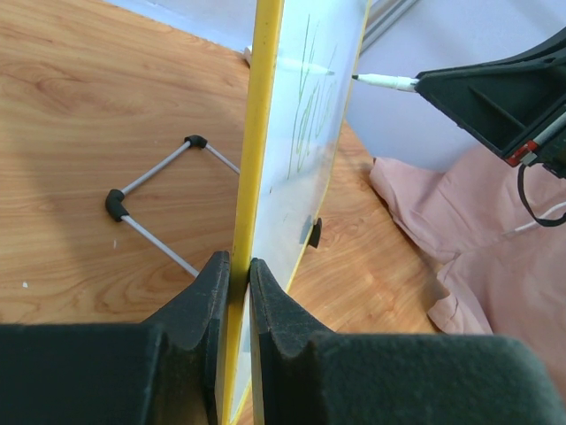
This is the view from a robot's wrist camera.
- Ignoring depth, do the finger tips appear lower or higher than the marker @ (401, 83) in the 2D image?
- Lower
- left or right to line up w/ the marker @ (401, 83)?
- Right
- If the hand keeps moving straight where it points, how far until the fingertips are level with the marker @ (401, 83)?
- 18.1cm
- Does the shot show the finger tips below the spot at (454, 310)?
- No
